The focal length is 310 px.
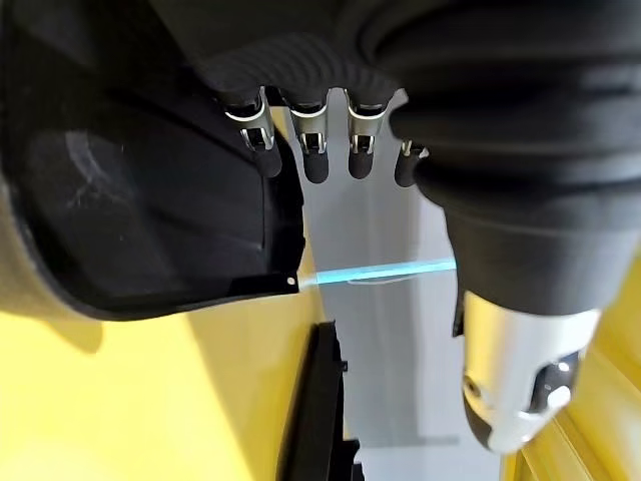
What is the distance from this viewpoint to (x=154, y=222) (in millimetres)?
133

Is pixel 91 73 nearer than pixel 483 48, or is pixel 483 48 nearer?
pixel 483 48

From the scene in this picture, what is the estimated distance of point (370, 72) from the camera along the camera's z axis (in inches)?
2.63

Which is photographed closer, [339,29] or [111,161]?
[339,29]

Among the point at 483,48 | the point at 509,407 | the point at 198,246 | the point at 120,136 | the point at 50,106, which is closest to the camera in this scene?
the point at 483,48

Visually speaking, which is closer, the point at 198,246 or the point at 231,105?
the point at 231,105

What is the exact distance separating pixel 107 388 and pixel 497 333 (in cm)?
12.0

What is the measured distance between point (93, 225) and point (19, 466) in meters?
0.07

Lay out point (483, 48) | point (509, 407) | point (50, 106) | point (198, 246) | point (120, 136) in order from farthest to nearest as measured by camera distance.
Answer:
point (198, 246)
point (120, 136)
point (50, 106)
point (509, 407)
point (483, 48)

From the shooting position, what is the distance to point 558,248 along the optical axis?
2.03 inches

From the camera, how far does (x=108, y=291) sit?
110 mm

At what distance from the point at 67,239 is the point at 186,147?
76 mm

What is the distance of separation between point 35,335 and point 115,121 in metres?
0.08

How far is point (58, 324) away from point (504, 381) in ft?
0.39

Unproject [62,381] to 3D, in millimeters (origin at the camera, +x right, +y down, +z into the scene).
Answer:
(-77, 36, 92)

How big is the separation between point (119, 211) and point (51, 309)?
0.04 meters

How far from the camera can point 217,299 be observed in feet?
0.54

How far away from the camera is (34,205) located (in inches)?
3.42

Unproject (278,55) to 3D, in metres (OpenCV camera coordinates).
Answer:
(-0.010, -0.043, 0.067)

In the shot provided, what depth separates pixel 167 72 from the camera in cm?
13.3

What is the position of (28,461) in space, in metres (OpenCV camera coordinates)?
(-0.076, 0.052, 0.079)

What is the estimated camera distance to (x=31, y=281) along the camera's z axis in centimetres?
8.0

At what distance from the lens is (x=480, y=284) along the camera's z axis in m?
0.06
